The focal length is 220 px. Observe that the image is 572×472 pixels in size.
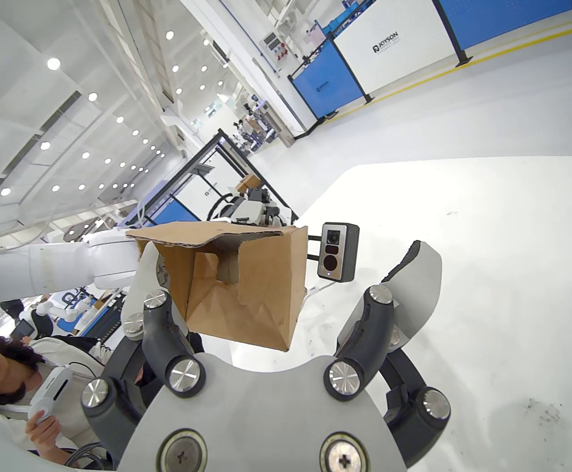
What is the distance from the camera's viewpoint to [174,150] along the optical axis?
5.50 m

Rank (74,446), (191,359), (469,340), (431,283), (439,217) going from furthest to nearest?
(74,446) → (439,217) → (469,340) → (431,283) → (191,359)

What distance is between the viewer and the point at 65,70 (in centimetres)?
290.2

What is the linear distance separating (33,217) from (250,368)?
6306 millimetres

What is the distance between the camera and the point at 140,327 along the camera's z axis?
79mm

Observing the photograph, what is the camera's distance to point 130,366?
7.5cm

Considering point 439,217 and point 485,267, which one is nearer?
point 485,267

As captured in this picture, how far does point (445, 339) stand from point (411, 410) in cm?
23.1

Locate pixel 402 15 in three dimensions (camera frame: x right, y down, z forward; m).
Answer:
(1.436, -2.372, 2.129)

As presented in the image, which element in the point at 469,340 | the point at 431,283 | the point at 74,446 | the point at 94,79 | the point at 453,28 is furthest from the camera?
the point at 94,79

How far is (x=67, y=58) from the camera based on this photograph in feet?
9.12

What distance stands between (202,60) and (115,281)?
6006mm

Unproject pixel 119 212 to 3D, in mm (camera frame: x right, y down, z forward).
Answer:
(-3753, -415, 5172)

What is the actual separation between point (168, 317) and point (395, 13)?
3.51 m

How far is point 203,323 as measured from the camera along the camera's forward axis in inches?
6.23

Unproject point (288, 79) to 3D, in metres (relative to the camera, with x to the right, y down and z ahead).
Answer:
(0.258, -2.651, 3.702)

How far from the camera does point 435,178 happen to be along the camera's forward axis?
394mm

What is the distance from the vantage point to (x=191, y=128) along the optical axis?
5.20 m

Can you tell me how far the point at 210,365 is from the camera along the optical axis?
0.204ft

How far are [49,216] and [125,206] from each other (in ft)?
4.96

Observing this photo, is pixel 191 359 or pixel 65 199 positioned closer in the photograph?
pixel 191 359

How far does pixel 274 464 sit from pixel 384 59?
3727 millimetres

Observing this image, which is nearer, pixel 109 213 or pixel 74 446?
pixel 74 446
